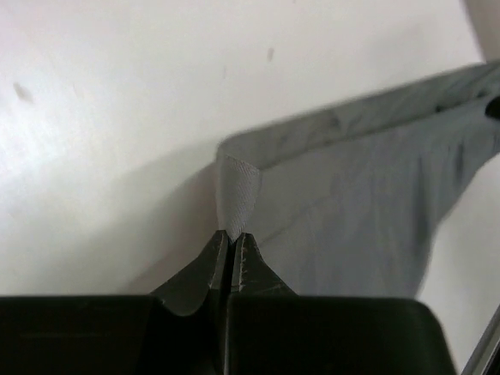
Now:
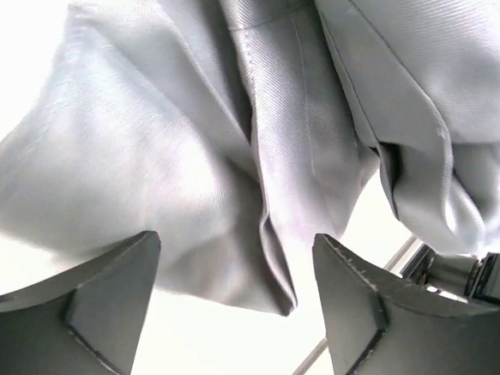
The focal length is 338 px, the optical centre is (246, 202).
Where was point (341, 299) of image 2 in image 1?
on the gripper
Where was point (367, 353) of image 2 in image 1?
on the gripper
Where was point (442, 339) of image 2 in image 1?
on the gripper
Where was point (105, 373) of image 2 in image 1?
on the gripper
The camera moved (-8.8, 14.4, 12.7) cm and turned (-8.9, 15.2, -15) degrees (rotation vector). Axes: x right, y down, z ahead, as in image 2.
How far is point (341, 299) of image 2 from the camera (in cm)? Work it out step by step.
Match in image 1: it moves with the camera, so can't triangulate
Depth ≈ 10.5 cm
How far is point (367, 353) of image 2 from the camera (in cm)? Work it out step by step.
Match in image 1: it moves with the camera, so can't triangulate
Depth ≈ 8.2 cm
